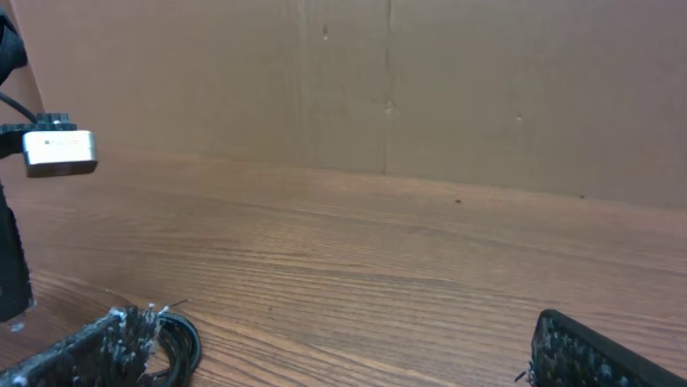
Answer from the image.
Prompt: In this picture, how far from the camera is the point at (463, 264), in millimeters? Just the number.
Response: 422

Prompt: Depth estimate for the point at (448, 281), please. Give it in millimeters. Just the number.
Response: 398

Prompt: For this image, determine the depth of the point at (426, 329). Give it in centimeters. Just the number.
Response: 34.2

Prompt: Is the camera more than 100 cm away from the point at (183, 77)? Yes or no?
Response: No

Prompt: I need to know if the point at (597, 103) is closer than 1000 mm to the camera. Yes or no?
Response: Yes

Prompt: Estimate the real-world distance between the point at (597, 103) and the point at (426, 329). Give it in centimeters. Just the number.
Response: 39.2

